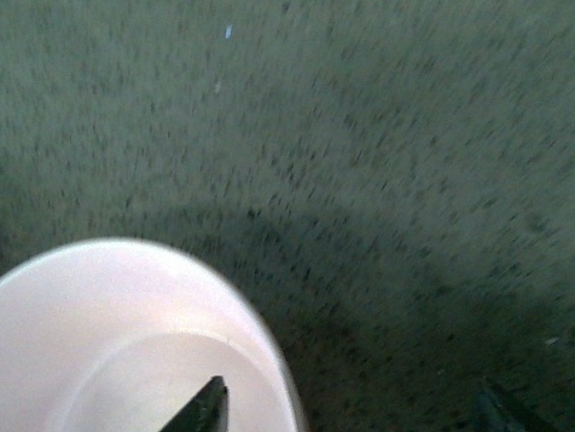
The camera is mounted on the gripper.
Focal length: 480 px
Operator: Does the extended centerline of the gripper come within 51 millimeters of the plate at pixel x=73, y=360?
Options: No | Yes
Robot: No
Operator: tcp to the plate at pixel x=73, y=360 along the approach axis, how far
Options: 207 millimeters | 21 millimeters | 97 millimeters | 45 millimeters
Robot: 45 millimeters
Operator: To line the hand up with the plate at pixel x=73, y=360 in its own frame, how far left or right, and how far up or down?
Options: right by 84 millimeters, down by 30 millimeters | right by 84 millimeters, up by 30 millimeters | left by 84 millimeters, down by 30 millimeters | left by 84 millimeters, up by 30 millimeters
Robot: left by 84 millimeters, down by 30 millimeters
